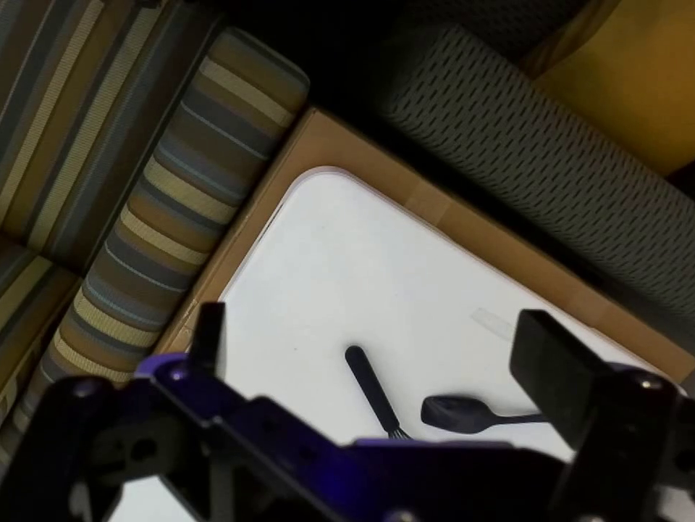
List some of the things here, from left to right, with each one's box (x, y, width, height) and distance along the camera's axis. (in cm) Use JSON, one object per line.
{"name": "black handled whisk", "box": [345, 345, 66, 94], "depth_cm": 64.6}
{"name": "black spatula", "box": [421, 395, 125, 39], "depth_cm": 66.7}

